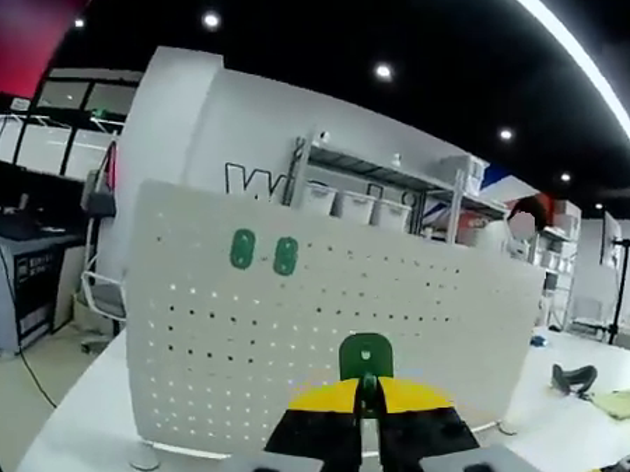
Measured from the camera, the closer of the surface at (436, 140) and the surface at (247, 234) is the surface at (247, 234).
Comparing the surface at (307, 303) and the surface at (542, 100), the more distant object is the surface at (542, 100).
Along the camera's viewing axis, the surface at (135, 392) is 0.30 m out.
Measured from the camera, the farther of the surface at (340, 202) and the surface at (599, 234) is the surface at (599, 234).
